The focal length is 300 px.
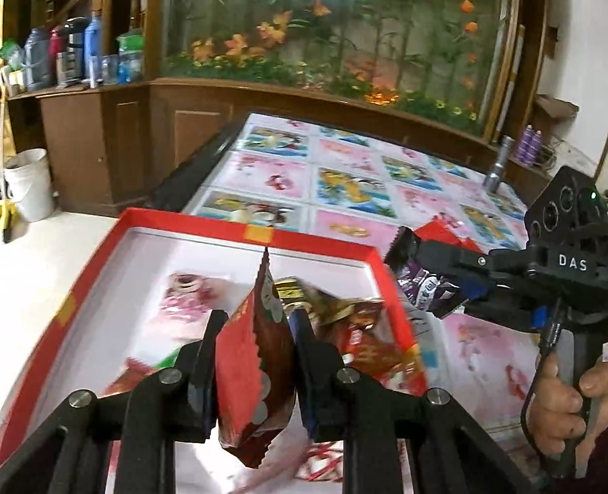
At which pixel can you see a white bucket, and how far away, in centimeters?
(28, 184), 111.7 centimeters

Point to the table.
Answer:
(364, 193)

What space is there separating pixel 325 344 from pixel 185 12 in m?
1.549

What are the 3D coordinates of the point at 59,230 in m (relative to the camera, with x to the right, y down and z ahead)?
(-1.323, -0.084, 1.250)

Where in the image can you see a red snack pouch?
(256, 355)

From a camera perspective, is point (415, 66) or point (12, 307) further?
point (415, 66)

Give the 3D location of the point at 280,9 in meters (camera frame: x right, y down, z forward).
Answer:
(-0.058, -1.066, 1.052)

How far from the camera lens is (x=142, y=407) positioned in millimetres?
57

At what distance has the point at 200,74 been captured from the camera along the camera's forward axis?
1.198 meters

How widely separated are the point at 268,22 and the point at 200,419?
1.469m

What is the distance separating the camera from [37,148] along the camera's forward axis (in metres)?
1.281

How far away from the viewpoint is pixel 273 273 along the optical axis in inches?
11.09

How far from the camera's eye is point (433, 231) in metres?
0.396

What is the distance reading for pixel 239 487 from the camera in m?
0.130

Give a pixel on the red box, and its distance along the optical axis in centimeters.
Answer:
(77, 306), 17.3 centimeters

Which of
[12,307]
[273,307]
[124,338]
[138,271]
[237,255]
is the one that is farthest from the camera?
[12,307]

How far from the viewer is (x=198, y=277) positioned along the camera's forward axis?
0.729 ft

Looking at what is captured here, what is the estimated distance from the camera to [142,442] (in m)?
0.048

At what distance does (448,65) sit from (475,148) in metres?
0.468

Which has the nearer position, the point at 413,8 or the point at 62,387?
the point at 62,387

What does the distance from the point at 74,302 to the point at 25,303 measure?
126.4cm

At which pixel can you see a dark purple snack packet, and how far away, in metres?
(418, 284), 0.181 metres
